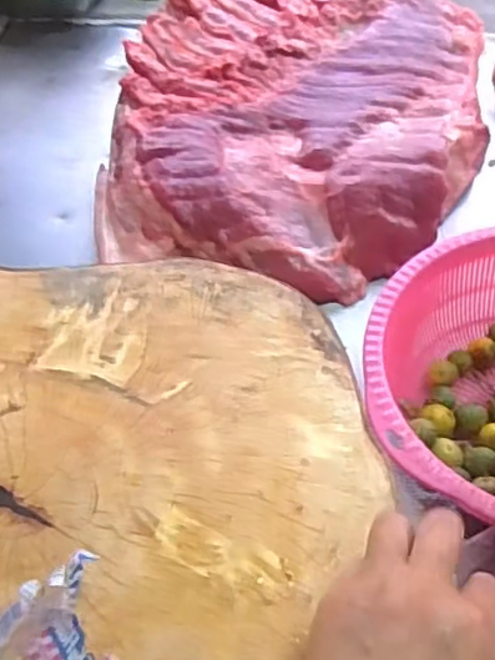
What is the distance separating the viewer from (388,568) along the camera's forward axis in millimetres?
325

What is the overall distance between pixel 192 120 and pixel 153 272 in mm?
210

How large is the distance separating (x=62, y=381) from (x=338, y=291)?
247 mm

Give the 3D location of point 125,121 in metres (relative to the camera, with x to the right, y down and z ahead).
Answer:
(-0.111, -0.188, 0.667)

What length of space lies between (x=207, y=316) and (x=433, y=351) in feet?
0.60

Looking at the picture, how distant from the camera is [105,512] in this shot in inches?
15.83

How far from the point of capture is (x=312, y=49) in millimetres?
709

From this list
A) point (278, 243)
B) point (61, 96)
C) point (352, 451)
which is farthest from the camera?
point (61, 96)

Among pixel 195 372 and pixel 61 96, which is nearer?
pixel 195 372

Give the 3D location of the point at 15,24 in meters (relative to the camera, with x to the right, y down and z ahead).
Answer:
(-0.273, -0.358, 0.861)

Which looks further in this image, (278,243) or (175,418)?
(278,243)

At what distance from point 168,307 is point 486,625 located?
0.28 m

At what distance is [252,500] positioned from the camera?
1.339 feet

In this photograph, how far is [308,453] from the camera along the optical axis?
1.399ft

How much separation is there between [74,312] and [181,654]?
0.23m

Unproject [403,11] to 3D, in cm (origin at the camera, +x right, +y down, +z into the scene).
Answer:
(14.7, -30.0, 72.3)

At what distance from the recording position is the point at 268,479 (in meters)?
0.42

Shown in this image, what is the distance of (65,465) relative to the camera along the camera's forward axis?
419 millimetres

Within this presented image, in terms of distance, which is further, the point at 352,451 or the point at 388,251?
the point at 388,251

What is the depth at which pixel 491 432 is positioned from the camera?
0.51 metres

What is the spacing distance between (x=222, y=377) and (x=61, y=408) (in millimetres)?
102

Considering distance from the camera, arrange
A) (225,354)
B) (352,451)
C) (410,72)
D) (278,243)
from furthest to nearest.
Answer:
(410,72) > (278,243) > (225,354) > (352,451)

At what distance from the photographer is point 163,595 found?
37.3cm
